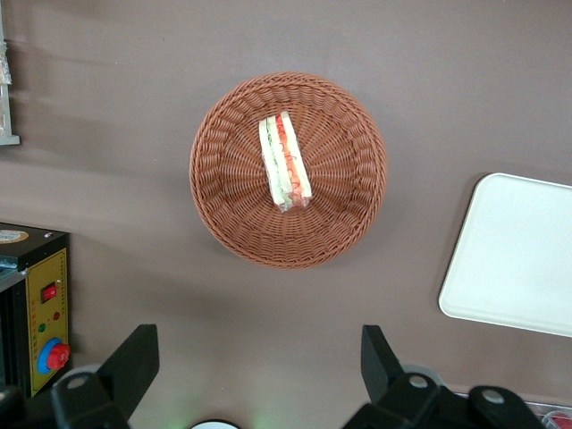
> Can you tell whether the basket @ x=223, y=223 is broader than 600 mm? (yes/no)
No.
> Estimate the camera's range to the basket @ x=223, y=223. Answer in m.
About 0.553 m.
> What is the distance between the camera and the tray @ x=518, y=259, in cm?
About 60.0 cm.
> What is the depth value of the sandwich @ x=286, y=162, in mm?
About 468 mm.
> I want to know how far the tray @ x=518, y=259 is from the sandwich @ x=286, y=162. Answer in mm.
About 450 mm.
